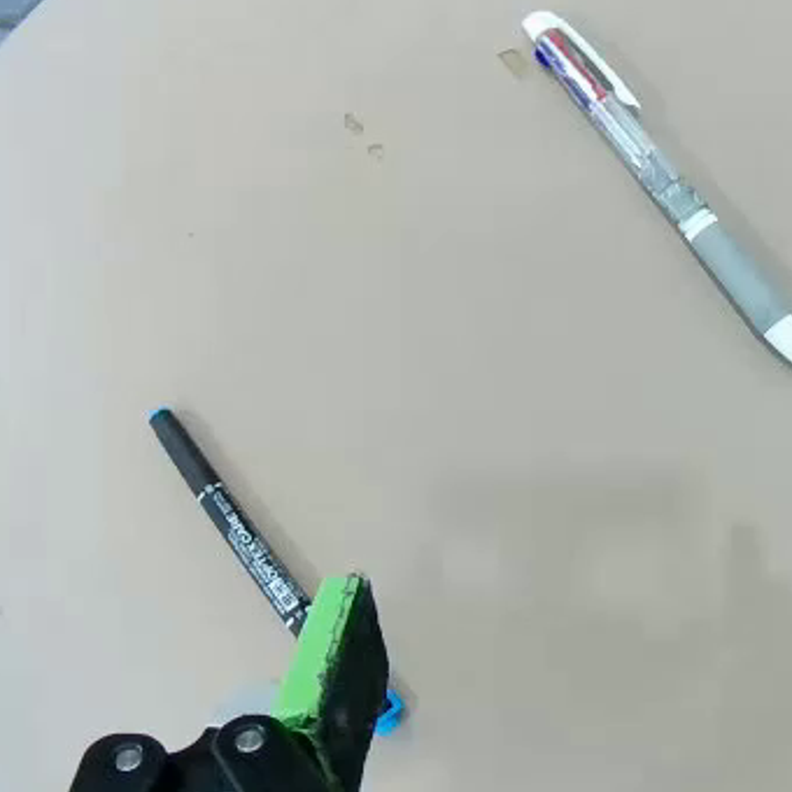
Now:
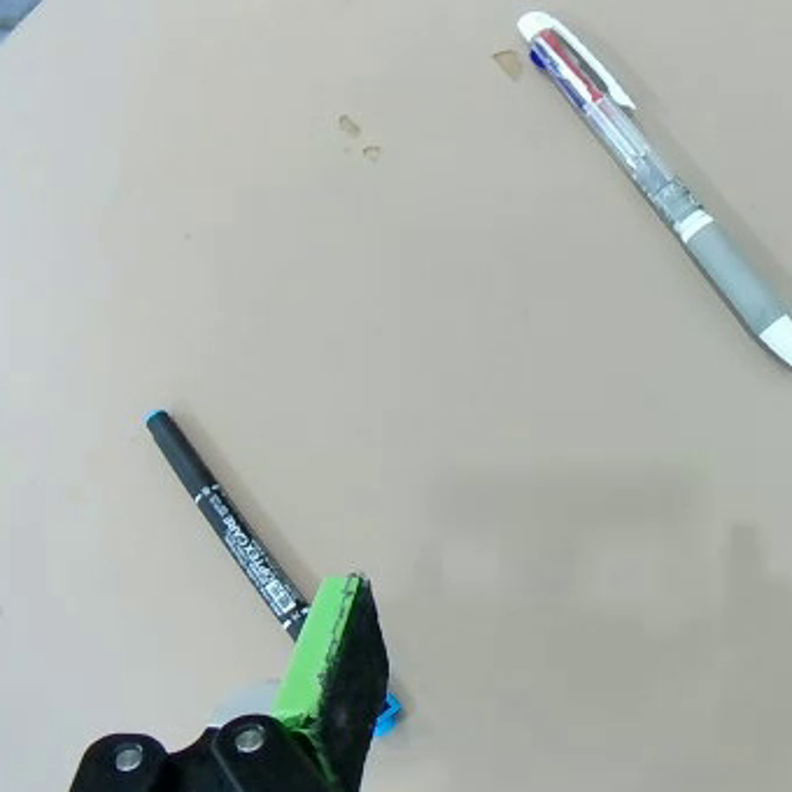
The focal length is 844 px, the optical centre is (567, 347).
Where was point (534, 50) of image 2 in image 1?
[539, 49]
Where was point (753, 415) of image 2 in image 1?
[757, 415]
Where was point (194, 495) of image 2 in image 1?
[197, 492]
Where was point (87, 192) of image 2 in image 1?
[90, 189]
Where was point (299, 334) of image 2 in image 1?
[302, 332]
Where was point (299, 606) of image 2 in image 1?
[302, 604]
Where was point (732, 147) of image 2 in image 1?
[736, 147]
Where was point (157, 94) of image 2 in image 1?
[160, 92]
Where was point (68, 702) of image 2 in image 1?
[69, 700]
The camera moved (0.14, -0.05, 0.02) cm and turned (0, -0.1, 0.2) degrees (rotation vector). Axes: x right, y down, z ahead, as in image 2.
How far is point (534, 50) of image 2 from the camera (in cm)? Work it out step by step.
In image 1: (539, 49)
Lens distortion: too large to triangulate
Estimated depth ≈ 26.2 cm
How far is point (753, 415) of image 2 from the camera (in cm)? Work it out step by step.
In image 1: (757, 415)
Lens distortion: small
Corrected for the turn = (757, 415) rotated by (0, 0.1, -0.2) degrees = (759, 414)
Parallax in x = 759 - 753 = 6 px, too small to triangulate
Estimated depth ≈ 24.3 cm
